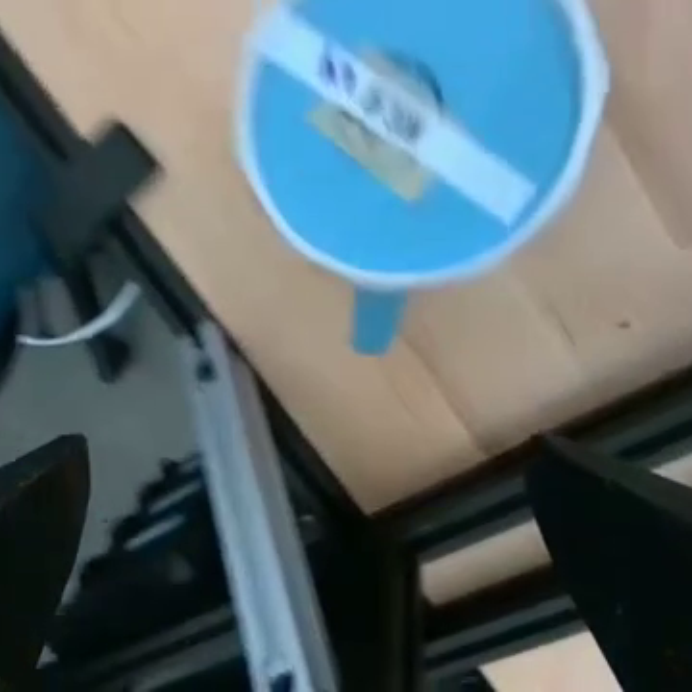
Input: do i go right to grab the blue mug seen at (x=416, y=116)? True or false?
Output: True.
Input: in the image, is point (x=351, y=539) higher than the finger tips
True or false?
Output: False.
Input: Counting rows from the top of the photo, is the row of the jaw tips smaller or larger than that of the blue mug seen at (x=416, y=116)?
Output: Larger.
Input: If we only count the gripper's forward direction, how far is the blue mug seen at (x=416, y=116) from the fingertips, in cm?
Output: Roughly 3.7 cm.
